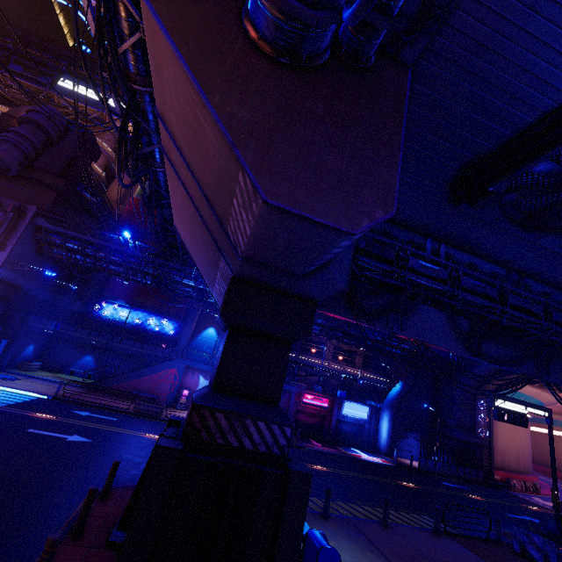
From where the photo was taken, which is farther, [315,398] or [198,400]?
[315,398]

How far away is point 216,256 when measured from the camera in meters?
9.62

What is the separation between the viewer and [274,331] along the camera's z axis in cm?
892

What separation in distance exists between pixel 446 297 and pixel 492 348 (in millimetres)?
3963

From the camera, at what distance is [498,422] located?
33781 millimetres

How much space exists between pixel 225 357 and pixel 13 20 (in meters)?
110

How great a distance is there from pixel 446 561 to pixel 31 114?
44262 millimetres

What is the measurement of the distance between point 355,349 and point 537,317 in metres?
30.6

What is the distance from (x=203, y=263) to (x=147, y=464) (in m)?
7.40

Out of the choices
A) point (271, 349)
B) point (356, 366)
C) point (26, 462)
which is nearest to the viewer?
point (271, 349)

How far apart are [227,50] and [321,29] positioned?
1773mm

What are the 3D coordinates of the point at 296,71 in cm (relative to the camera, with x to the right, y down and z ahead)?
(31, -420, 563)

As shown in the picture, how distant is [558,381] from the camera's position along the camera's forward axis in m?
16.6

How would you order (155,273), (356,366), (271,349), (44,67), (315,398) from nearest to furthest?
(271,349), (155,273), (315,398), (356,366), (44,67)

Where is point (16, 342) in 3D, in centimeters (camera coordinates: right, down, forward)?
(-2460, 567, 2611)

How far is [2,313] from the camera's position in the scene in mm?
26156

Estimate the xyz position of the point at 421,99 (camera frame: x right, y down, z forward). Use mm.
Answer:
(3885, -4999, 7746)

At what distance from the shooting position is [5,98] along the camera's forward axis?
4991 centimetres

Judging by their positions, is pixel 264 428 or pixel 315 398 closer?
pixel 264 428

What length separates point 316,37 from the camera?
17.2 ft

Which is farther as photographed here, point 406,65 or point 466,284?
point 466,284

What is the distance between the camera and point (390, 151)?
5781 millimetres

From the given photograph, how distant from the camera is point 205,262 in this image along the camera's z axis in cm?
1189
